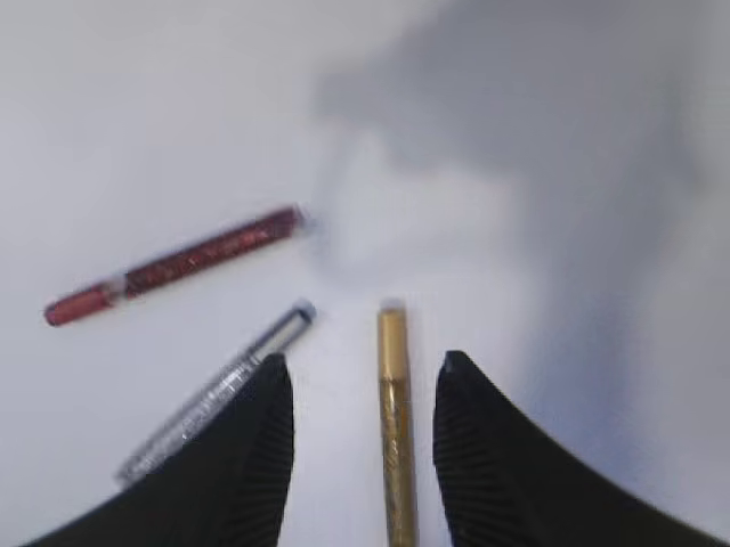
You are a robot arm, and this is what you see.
In camera coordinates, point x=687, y=263 has a depth of 25.5 centimetres.
As the crow flies, point x=618, y=301 to the gold glue near x=396, y=433 is 12.0 centimetres.
The actual distance between point x=124, y=251 and point x=687, y=263 is close to 26.5 centimetres.
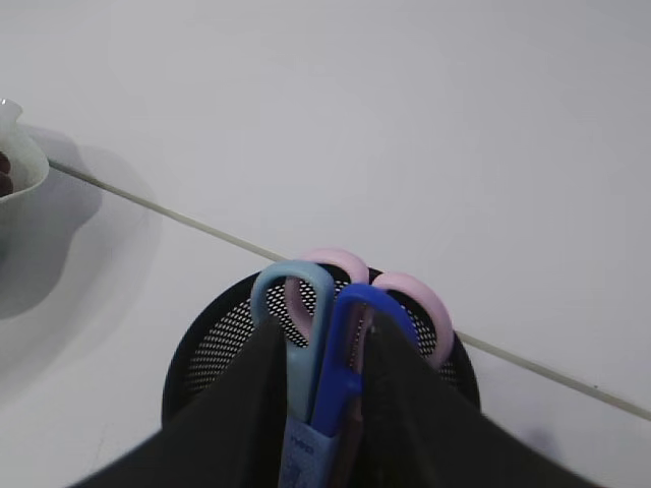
In camera coordinates, point x=457, y=39 has a depth of 48.1 centimetres.
As the crow flies, point x=477, y=130 to point x=43, y=225 is 30.3 centimetres.
The actual distance between point x=168, y=264 and point x=431, y=404 is close to 23.2 centimetres.
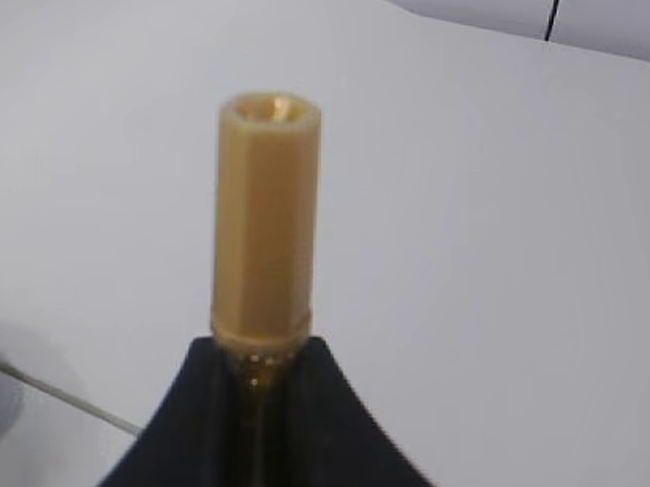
In camera coordinates, the gold glue pen near x=268, y=228 has a depth of 9.5 centimetres.
As the crow flies, point x=627, y=22 to the gold glue pen near x=268, y=228 is 74.0 centimetres.
The actual distance between point x=453, y=296 and point x=11, y=471 is close to 25.4 centimetres.
